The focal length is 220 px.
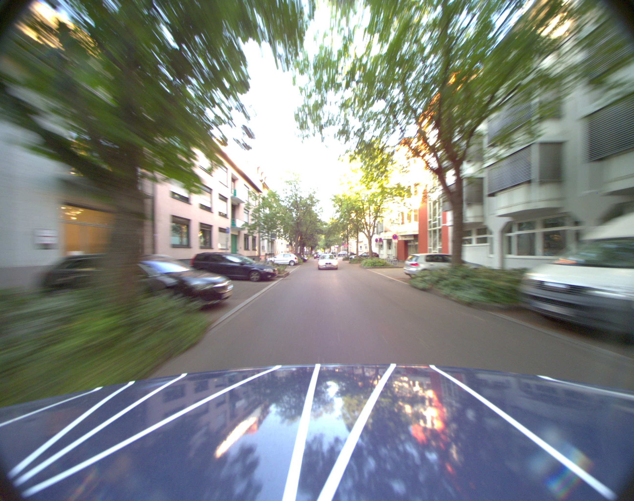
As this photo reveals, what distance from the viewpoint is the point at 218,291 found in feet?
19.4

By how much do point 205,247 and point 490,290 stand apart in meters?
18.0

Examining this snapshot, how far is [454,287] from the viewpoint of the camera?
737cm

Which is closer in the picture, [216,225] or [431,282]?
[431,282]

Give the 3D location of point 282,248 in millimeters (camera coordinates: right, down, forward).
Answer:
(-8869, -1181, 55512)

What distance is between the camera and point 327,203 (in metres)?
31.0

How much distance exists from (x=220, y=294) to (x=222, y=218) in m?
16.0

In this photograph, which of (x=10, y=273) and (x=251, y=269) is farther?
(x=251, y=269)

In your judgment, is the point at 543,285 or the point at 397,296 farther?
the point at 397,296

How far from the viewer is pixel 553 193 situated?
1001cm

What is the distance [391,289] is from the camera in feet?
33.6

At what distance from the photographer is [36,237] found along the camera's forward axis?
707 cm

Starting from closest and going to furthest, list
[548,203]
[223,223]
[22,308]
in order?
[22,308], [548,203], [223,223]

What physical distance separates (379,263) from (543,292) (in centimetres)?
1730

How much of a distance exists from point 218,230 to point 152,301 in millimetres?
16344

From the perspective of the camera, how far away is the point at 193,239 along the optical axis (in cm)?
1561

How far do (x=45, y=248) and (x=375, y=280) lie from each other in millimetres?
13866

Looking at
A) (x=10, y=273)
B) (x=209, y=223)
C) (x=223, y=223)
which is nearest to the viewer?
(x=10, y=273)

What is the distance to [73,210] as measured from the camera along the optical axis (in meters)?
10.6

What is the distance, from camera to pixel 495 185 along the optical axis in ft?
41.4

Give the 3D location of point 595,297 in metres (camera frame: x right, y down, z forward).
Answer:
(4.53, 0.73, 3.64)

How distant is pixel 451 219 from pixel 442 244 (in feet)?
42.6

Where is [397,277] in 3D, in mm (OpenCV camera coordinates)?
(5278, 1616, 14872)
